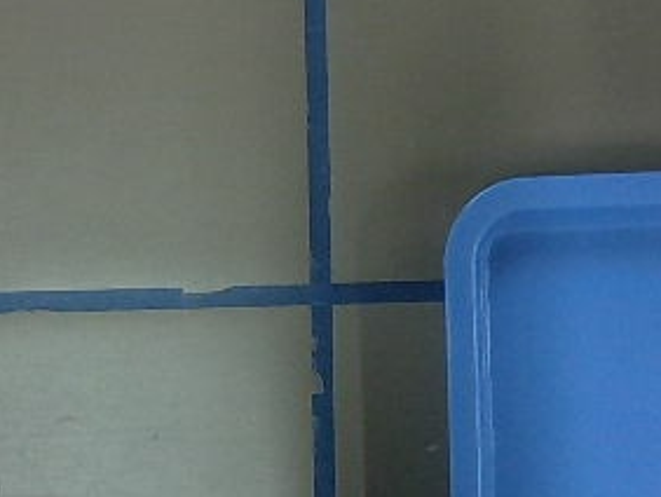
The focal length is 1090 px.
In three-dimensional space, how far apart are the spot at pixel (418, 327) and the spot at pixel (563, 324) in centimeters? Roughly 6.8 cm in a straight line.
Are the camera and the spot at pixel (418, 327) separated by more than 40 cm? yep
How far is the spot at pixel (561, 484) from me, looking through this camera in centimeters? It's roughly 51.3 cm from the lens.
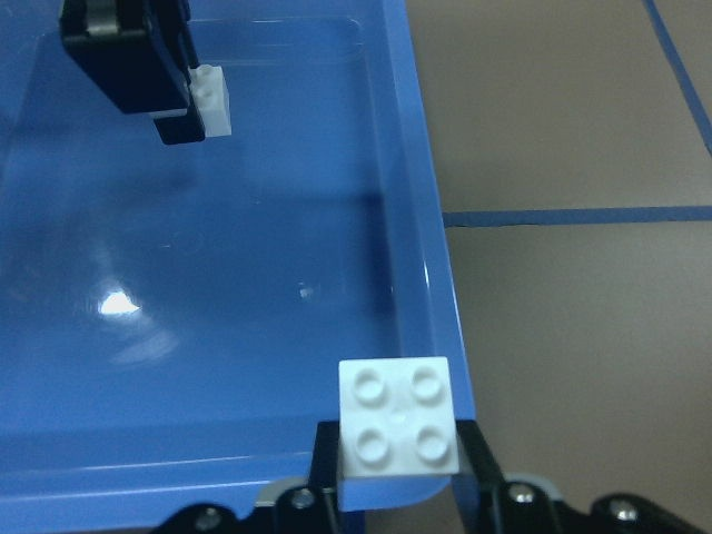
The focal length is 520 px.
In three-dimensional space, how far apart are the spot at pixel (23, 279) and the spot at pixel (144, 333) in centimeters? Roughly 7.3 cm in a straight line.
Are the camera and the spot at pixel (159, 245) separated by more than 60 cm? nope
How far is the spot at pixel (144, 333) from me, looking through this camera in centimeters? It's roughly 25.7 cm from the lens.
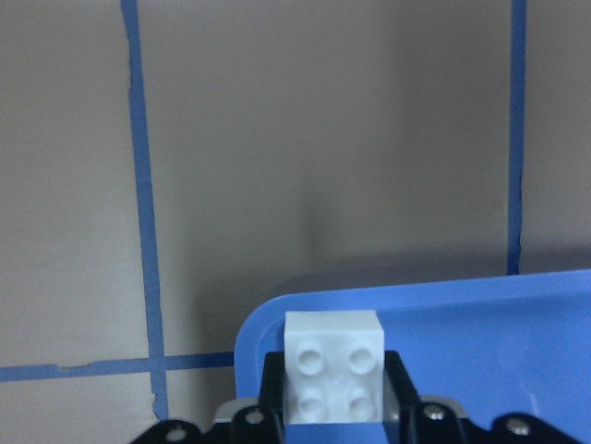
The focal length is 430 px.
In three-dimensional space, how far apart are the spot at pixel (268, 371) and the spot at pixel (301, 67) in centimeters? Roughly 19.4 cm in a straight line.
Are the camera and the spot at pixel (103, 394) separated by more than 70 cm? nope
How far is the spot at pixel (268, 371) from me, looking through this camera in centimeters? It's roughly 14.1 cm from the lens.
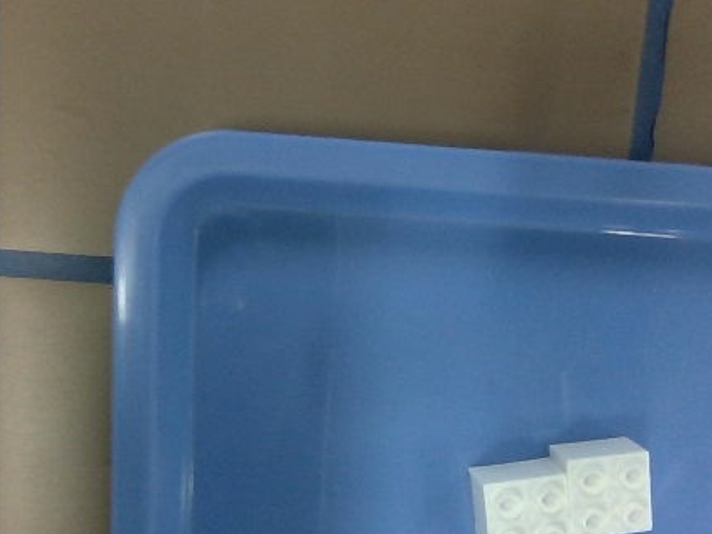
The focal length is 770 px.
In three-dimensional space, how far apart are the spot at pixel (456, 392) and the spot at pixel (524, 76) in centimeters? Roughly 12.1 cm in a straight line.
Are the camera and the spot at pixel (524, 76) separated by more than 13 cm? yep
How far is the spot at pixel (595, 321) from me, looking through this camera in centimeters? It's roughly 30.0 cm from the lens.
